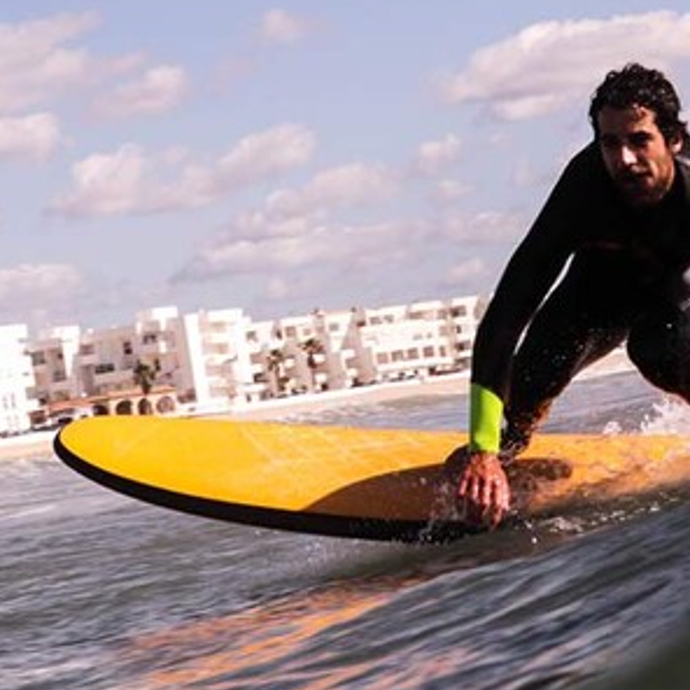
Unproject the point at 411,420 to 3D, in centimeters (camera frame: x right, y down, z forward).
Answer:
(139, 158, 3717)

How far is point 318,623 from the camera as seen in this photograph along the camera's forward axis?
5.22m

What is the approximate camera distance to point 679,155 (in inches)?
235

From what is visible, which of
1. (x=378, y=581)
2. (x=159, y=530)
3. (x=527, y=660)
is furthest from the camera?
(x=159, y=530)

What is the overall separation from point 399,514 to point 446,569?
105 cm

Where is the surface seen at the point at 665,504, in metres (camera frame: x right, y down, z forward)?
(0.99, 0.50, 5.49)

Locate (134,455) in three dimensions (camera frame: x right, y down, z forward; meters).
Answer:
(-0.87, 0.45, 7.45)

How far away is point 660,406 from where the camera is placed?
41.0 ft

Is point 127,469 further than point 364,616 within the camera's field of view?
Yes

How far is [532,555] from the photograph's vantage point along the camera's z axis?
5.21 metres

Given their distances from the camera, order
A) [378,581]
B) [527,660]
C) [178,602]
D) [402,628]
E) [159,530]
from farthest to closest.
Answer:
[159,530]
[178,602]
[378,581]
[402,628]
[527,660]

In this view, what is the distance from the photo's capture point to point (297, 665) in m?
4.44

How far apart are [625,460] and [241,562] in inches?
90.8

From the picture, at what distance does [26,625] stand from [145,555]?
2.54 meters

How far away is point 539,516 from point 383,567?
59cm

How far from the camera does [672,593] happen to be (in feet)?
11.9

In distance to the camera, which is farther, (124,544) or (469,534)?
(124,544)

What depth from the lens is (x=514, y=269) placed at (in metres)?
6.13

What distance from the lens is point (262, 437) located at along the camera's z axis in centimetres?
749

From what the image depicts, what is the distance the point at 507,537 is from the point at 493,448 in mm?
346

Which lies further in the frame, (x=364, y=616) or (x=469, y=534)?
(x=469, y=534)

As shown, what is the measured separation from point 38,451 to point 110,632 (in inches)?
2651

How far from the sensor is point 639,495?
19.6 feet
